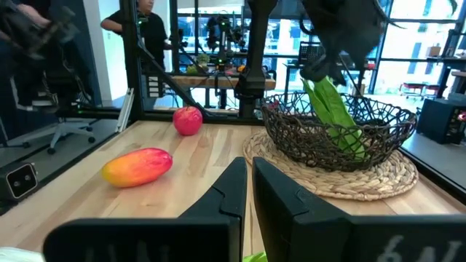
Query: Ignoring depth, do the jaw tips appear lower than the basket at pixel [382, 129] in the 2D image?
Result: yes
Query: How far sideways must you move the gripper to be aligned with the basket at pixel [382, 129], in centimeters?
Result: right: 23.6 centimeters
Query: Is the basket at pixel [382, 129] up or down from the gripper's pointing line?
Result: down
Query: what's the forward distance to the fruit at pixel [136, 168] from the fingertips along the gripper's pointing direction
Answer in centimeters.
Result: around 25.2 centimeters
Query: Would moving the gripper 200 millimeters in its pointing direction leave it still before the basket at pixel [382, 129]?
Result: yes
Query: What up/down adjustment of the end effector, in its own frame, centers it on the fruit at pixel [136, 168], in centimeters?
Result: down: 13.8 centimeters
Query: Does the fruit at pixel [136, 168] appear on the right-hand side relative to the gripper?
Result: no
